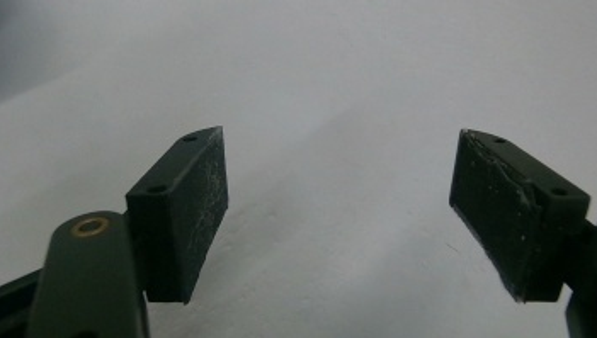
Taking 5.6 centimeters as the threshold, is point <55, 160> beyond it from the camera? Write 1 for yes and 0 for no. 1
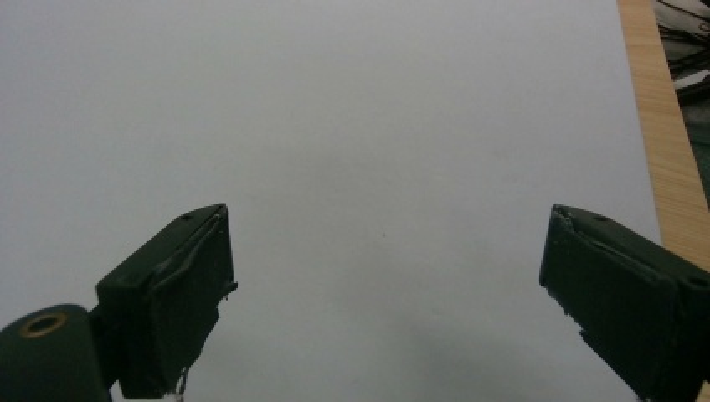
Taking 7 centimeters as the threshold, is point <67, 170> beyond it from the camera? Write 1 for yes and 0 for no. 1
